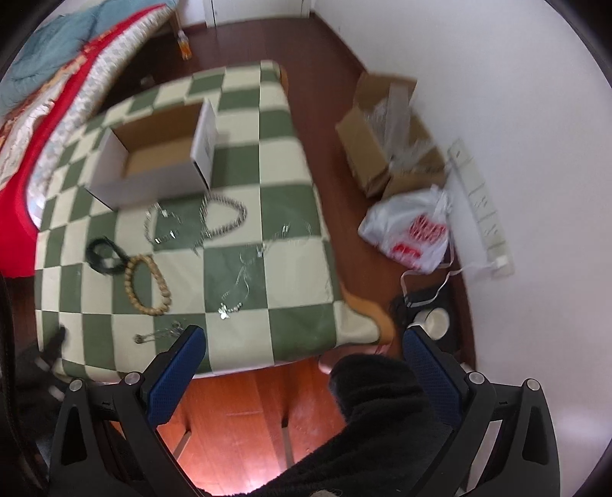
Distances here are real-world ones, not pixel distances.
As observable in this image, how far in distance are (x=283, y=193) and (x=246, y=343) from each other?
7.67 inches

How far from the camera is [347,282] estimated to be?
29.16 inches

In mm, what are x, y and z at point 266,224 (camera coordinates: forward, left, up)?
(292, 46, 45)

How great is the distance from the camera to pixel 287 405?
631mm

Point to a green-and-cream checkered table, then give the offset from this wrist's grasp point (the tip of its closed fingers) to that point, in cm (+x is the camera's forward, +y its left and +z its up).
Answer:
[291,214], offset (16.8, 1.7, 9.4)

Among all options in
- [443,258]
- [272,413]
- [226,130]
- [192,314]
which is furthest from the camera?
[443,258]

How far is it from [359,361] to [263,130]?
1.459ft

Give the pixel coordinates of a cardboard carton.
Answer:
(386, 153)

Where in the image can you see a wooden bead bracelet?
(147, 285)

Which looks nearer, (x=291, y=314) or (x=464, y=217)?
(x=291, y=314)

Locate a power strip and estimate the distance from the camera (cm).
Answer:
(482, 207), 54.7 cm

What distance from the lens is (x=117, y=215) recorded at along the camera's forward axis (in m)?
0.277

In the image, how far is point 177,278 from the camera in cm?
26.6

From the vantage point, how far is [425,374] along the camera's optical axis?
3.17 inches

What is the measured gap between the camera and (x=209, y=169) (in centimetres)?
28.9

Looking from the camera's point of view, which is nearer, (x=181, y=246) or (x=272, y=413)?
(x=181, y=246)

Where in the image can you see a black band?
[104,255]

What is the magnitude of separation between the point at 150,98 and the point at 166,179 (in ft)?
1.039

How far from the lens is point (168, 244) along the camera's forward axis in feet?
0.902

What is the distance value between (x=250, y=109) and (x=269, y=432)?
85.1 centimetres

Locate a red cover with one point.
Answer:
(47,130)

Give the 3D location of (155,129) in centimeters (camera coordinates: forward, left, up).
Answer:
(28.0, 23.8, 21.0)

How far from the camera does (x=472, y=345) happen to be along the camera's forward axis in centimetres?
63.9
